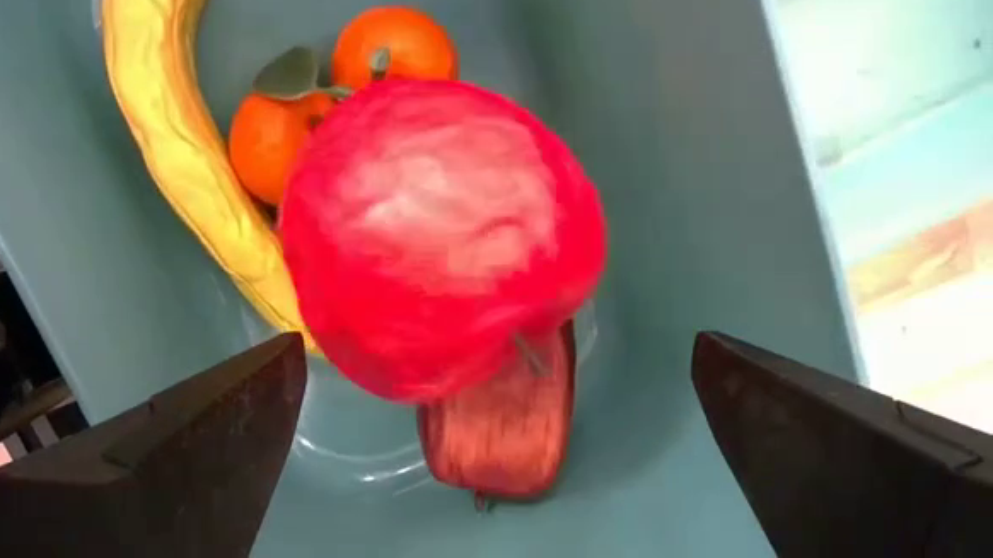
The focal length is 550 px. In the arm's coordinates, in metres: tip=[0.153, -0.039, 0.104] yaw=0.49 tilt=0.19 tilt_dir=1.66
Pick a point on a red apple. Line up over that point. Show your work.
Red apple: at (439, 236)
Going straight down, the gripper lands at: (499, 345)
Gap right in the image ~ -0.013 m
Gap up in the image ~ 0.023 m
Image right, in the arm's axes = (cos(yaw), sin(yaw)) = (cos(0.49), sin(0.49)) = (0.882, 0.471)
Image up, in the arm's axes = (-sin(yaw), cos(yaw)) = (-0.471, 0.882)
Move = gap right * image right + gap up * image up = -0.013 * (0.882, 0.471) + 0.023 * (-0.471, 0.882) = (-0.022, 0.014) m
New position = tip + move = (0.153, -0.039) + (-0.022, 0.014) = (0.131, -0.025) m
Length of the move = sqrt((-0.022)**2 + 0.014**2) = 0.026 m
Lined up to begin with (within 0.02 m)? 0.026 >= 0.02, so no
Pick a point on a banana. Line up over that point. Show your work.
Banana: at (181, 132)
Going straight down, the gripper lands at: (499, 345)
Gap right in the image ~ -0.093 m
Gap up in the image ~ 0.047 m
Image right, in the arm's axes = (cos(yaw), sin(yaw)) = (cos(0.49), sin(0.49)) = (0.882, 0.471)
Image up, in the arm's axes = (-sin(yaw), cos(yaw)) = (-0.471, 0.882)
Move = gap right * image right + gap up * image up = -0.093 * (0.882, 0.471) + 0.047 * (-0.471, 0.882) = (-0.104, -0.002) m
New position = tip + move = (0.153, -0.039) + (-0.104, -0.002) = (0.049, -0.041) m
Length of the move = sqrt((-0.104)**2 + (-0.002)**2) = 0.104 m
Lined up to begin with (within 0.02 m)? 0.104 >= 0.02, so no
